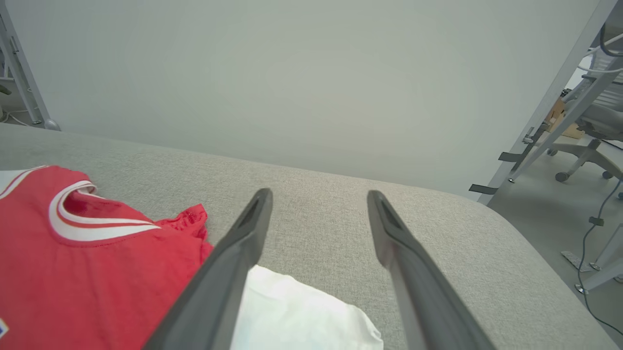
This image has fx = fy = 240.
**depth from camera for the surface at x=293, y=272**
The estimated depth of the surface at x=293, y=272 from the camera is 208 mm.

**What's the as-the-crow-flies distance from the surface at x=369, y=161 to the surface at x=200, y=140?**
The Euclidean distance from the surface at x=369, y=161 to the surface at x=200, y=140 measures 421 mm.

**Work out how far the surface at x=369, y=161 is from the camera's viewpoint.**
The distance from the camera to the surface at x=369, y=161 is 569 mm.

**Using depth, how far is the surface at x=248, y=156 from the surface at x=436, y=218?**
Measured in 3D, the distance from the surface at x=248, y=156 to the surface at x=436, y=218 is 442 mm.

**Is the surface at x=436, y=218 nearer the camera than the surface at x=341, y=103, or is it the reverse?**
Of the surface at x=436, y=218 and the surface at x=341, y=103, the camera is closer to the surface at x=436, y=218.

**From the camera, how far is the surface at x=200, y=140?**
Measured from the camera, the surface at x=200, y=140 is 596 mm away.

**Which is further into the scene, the surface at x=406, y=214 or the surface at x=248, y=156?**
Of the two, the surface at x=406, y=214 and the surface at x=248, y=156, the farther is the surface at x=248, y=156.

**Can you estimate how far the surface at x=293, y=272 is from the surface at x=341, y=103?**
The straight-line distance between the surface at x=341, y=103 and the surface at x=293, y=272 is 391 mm.

